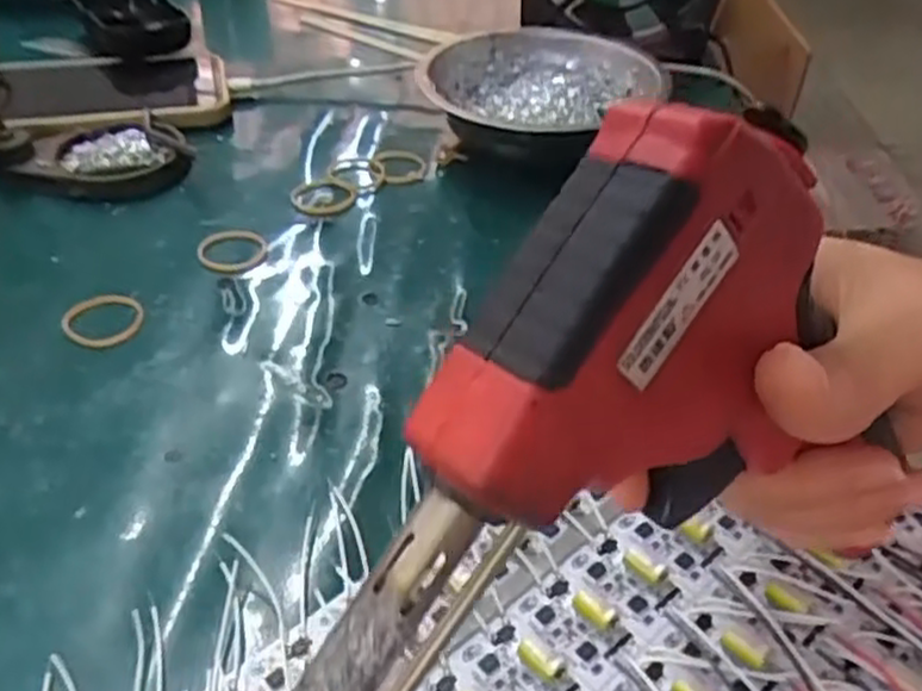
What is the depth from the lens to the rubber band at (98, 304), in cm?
35.3
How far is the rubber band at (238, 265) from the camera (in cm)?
39.0
